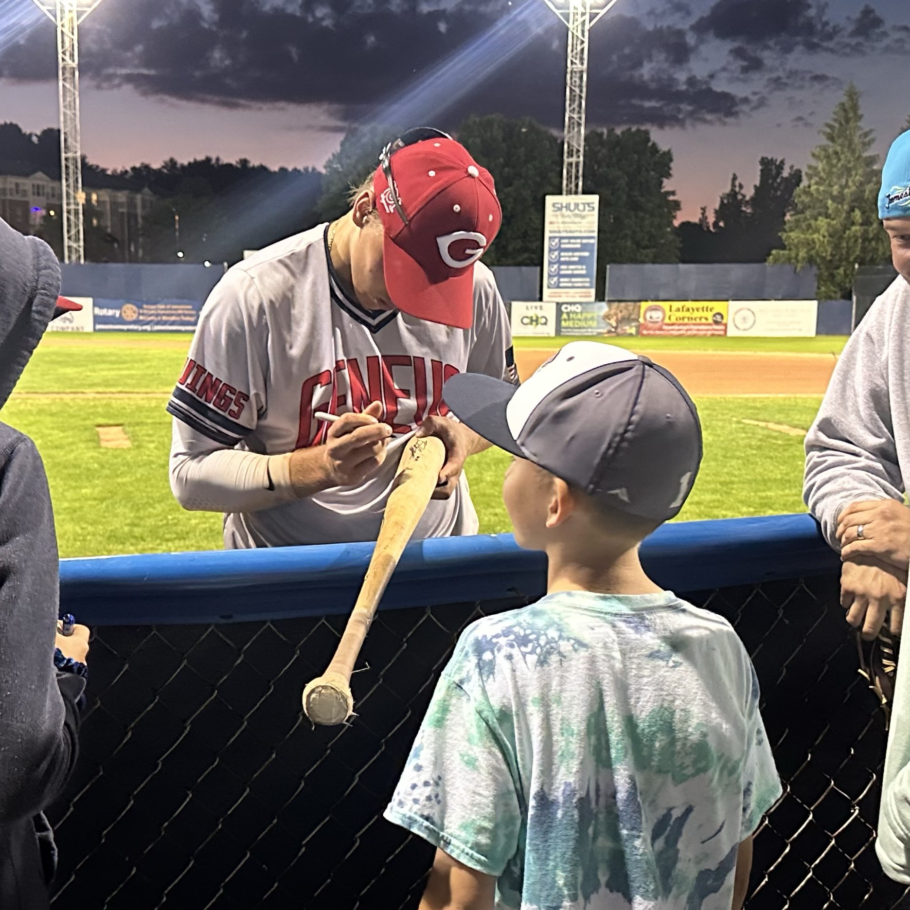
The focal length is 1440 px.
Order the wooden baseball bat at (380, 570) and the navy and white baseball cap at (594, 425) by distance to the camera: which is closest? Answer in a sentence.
The closer one is the navy and white baseball cap.
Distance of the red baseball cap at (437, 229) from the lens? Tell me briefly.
Approximately 1.98 meters.
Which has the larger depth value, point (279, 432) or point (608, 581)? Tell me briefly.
Point (279, 432).
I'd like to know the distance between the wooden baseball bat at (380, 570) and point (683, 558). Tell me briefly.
Around 0.43 meters.
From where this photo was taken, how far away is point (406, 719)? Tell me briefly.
1.97 meters.
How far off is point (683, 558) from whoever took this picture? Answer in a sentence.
It's 1.95 meters away.
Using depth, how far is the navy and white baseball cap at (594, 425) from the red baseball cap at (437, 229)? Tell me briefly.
Around 0.58 meters.
